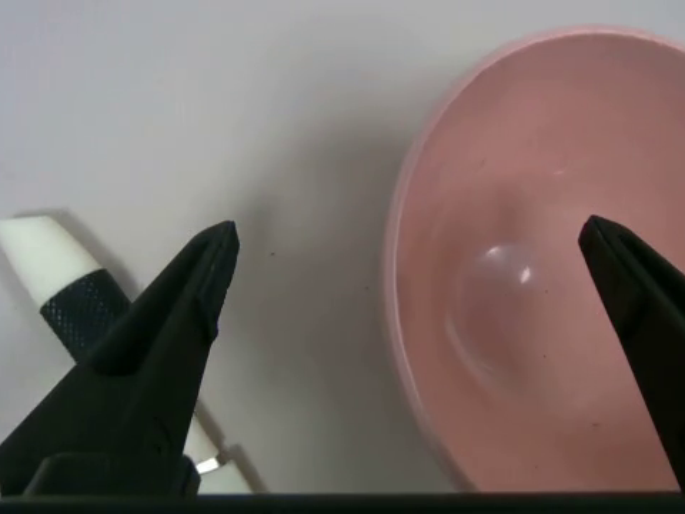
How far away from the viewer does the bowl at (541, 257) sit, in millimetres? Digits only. 188
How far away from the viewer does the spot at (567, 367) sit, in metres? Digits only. 0.183
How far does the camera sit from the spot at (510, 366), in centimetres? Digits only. 18.1
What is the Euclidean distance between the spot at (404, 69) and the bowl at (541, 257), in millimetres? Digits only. 106
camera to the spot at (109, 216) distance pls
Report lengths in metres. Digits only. 0.186
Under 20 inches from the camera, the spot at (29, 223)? Yes.
